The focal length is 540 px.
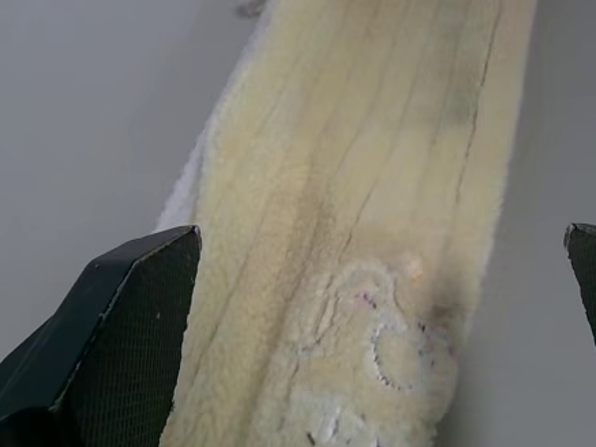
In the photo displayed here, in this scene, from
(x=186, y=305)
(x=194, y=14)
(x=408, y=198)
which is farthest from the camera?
(x=194, y=14)

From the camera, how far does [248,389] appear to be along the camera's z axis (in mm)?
120

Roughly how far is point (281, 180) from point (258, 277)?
32 mm

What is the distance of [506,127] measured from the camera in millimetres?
155

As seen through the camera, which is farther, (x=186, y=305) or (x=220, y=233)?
(x=220, y=233)

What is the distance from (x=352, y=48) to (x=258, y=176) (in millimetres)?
65

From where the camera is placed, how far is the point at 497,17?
0.182 m

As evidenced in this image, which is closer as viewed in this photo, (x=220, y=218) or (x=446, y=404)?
(x=446, y=404)

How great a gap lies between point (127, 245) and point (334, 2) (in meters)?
0.149

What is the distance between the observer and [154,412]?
81 millimetres

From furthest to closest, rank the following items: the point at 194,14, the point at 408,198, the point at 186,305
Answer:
the point at 194,14, the point at 408,198, the point at 186,305

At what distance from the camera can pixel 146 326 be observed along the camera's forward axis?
0.079 m

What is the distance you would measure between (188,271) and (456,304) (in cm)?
6.2

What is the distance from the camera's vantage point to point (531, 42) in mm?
177

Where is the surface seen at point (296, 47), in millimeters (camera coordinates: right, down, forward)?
(0, -63, 191)

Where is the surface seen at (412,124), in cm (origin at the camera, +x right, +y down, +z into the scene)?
(3.5, -3.0, 16.0)

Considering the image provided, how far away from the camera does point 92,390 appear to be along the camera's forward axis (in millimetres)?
65

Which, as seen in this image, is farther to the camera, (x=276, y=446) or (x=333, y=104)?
(x=333, y=104)

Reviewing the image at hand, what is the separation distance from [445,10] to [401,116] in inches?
2.21

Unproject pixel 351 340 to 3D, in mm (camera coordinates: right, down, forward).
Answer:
(12, 25, 119)

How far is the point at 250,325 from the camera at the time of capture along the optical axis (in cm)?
13.0

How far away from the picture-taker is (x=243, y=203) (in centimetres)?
15.3
